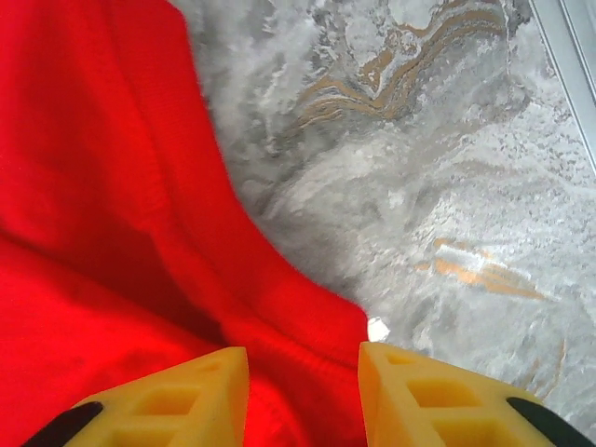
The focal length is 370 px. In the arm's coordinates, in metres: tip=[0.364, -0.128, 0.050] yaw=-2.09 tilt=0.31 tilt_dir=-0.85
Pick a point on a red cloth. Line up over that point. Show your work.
Red cloth: pixel (137, 267)
Going straight down, the gripper lands at: (294, 322)
Gap right in the image ~ -0.048 m
Gap up in the image ~ 0.020 m
Image right, in the arm's axes = (cos(yaw), sin(yaw)) = (cos(-2.09), sin(-2.09)) = (-0.496, -0.868)
Image up, in the arm's axes = (-sin(yaw), cos(yaw)) = (0.868, -0.496)
Move = gap right * image right + gap up * image up = -0.048 * (-0.496, -0.868) + 0.020 * (0.868, -0.496) = (0.041, 0.032) m
New position = tip + move = (0.364, -0.128) + (0.041, 0.032) = (0.405, -0.096) m
Length of the move = sqrt(0.041**2 + 0.032**2) = 0.052 m
Lined up before the move (within 0.02 m)? 0.052 >= 0.02, so no
